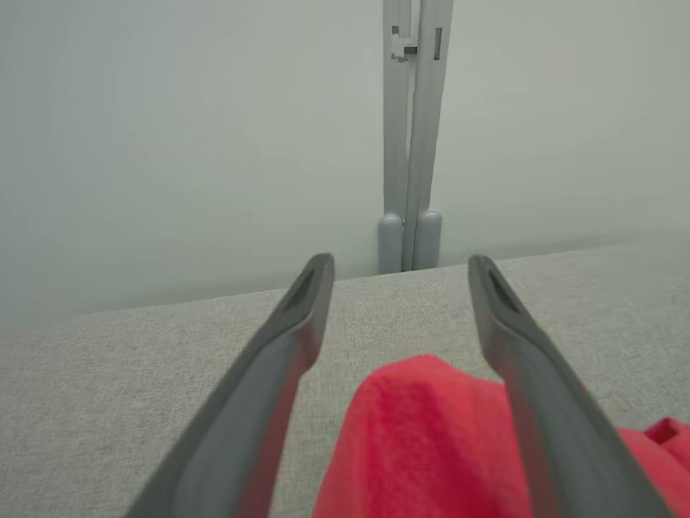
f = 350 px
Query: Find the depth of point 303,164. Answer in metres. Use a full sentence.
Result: Point 303,164 lies at roughly 0.500 m from the camera.
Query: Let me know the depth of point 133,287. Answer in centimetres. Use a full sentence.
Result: Point 133,287 has a depth from the camera of 63.9 cm.
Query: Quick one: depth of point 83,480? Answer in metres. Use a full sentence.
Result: The estimated depth of point 83,480 from the camera is 0.188 m.
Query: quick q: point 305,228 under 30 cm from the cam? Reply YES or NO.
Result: NO.
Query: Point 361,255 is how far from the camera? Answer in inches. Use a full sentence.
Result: Point 361,255 lies at roughly 24.3 in from the camera.
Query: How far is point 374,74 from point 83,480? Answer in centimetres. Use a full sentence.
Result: The actual distance between point 374,74 and point 83,480 is close to 44.6 cm.
